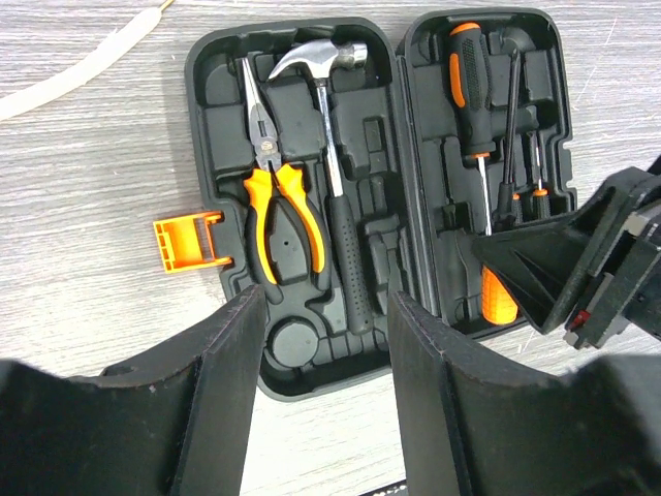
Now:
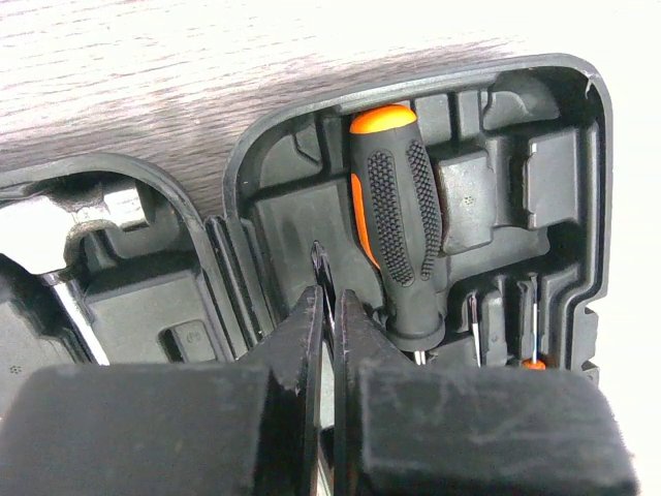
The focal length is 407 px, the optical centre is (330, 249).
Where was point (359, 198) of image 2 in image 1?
[456, 65]
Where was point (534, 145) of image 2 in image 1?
[527, 55]
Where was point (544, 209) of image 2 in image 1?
[536, 90]
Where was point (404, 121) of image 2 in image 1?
[476, 29]
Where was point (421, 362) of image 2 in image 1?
[483, 171]
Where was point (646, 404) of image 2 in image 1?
hidden
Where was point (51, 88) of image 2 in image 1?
[321, 5]
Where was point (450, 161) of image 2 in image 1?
[492, 57]
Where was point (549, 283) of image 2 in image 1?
[542, 135]
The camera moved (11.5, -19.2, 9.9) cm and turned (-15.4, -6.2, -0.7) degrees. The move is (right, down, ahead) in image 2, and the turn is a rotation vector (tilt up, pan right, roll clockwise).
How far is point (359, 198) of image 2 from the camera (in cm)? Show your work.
Same point in image 1: (456, 65)
Lens distortion: small
Corrected for the turn = (456, 65) rotated by (15.4, 6.2, 0.7) degrees = (540, -101)
Shift in y = -101 - 198 = -299 px
Pixels from centre = -101 - 249 = -350 px
Depth = (focal length · move down - pixels from centre · move ahead) / shift = (407 · (-19.2) - (-350) · 9.9) / (-299) = (-7814.4 - (-3465)) / (-299) = -4349.4 / (-299) = 14.5 cm
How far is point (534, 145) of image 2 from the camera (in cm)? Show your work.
Same point in image 1: (527, 55)
Lens distortion: small
Corrected for the turn = (527, 55) rotated by (15.4, 6.2, 0.7) degrees = (637, -122)
Shift in y = -122 - 145 = -267 px
Pixels from centre = -122 - 249 = -371 px
Depth = (focal length · move down - pixels from centre · move ahead) / shift = (407 · (-19.2) - (-371) · 9.9) / (-267) = (-7814.4 - (-3672.9)) / (-267) = -4141.5 / (-267) = 15.5 cm
